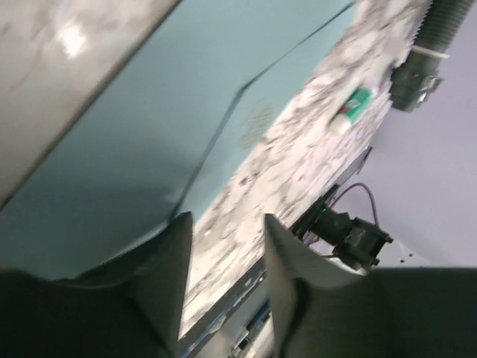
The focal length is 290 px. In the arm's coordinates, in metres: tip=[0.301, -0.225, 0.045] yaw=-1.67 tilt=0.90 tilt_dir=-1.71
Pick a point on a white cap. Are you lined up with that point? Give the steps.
White cap: at (340, 124)
Spot straight below the gripper: (192, 195)
Gap right in the image ≈ 0.195 m
Gap up in the image ≈ -0.076 m, after correcting for the viewing angle (in raw pixels, the point is above the landing spot)
Image right, in the arm's axes = (cos(yaw), sin(yaw)) = (cos(-1.67), sin(-1.67)) = (-0.099, -0.995)
Image up, in the arm's axes = (-sin(yaw), cos(yaw)) = (0.995, -0.099)
Move = gap right × image right + gap up × image up = 0.195 × (-0.099, -0.995) + (-0.076) × (0.995, -0.099) = (-0.095, -0.187) m
New position = tip + move = (0.301, -0.225) + (-0.095, -0.187) = (0.206, -0.412) m
Length of the move = √((-0.095)² + (-0.187)²) = 0.210 m
Lined up (within 0.02 m)? 0.210 ≥ 0.02, so no
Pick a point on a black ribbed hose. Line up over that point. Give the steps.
Black ribbed hose: at (414, 80)
Spot straight below the gripper: (192, 195)
Gap right in the image ≈ 0.358 m
Gap up in the image ≈ -0.090 m, after correcting for the viewing angle (in raw pixels, the point is above the landing spot)
Image right, in the arm's axes = (cos(yaw), sin(yaw)) = (cos(-1.67), sin(-1.67)) = (-0.099, -0.995)
Image up, in the arm's axes = (-sin(yaw), cos(yaw)) = (0.995, -0.099)
Move = gap right × image right + gap up × image up = 0.358 × (-0.099, -0.995) + (-0.090) × (0.995, -0.099) = (-0.125, -0.347) m
New position = tip + move = (0.301, -0.225) + (-0.125, -0.347) = (0.176, -0.572) m
Length of the move = √((-0.125)² + (-0.347)²) = 0.369 m
Lined up to begin with (within 0.02 m)? 0.369 ≥ 0.02, so no
